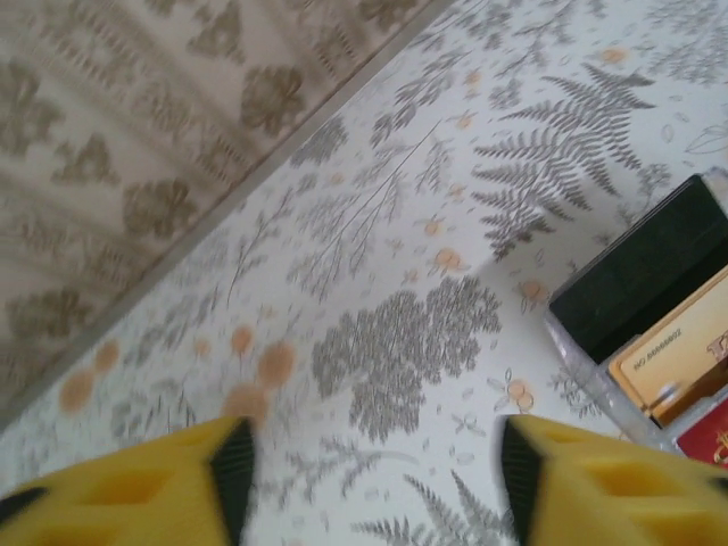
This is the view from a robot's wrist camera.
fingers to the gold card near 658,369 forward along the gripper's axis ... 0.081 meters
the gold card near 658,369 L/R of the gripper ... right
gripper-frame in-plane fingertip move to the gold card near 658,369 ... 0.121 meters right, 0.045 meters down
